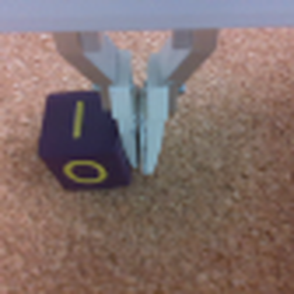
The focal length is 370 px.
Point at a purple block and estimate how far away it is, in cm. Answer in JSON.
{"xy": [78, 141], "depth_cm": 15.4}
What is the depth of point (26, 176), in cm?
19.0
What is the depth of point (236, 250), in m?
0.173
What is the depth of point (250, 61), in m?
0.238
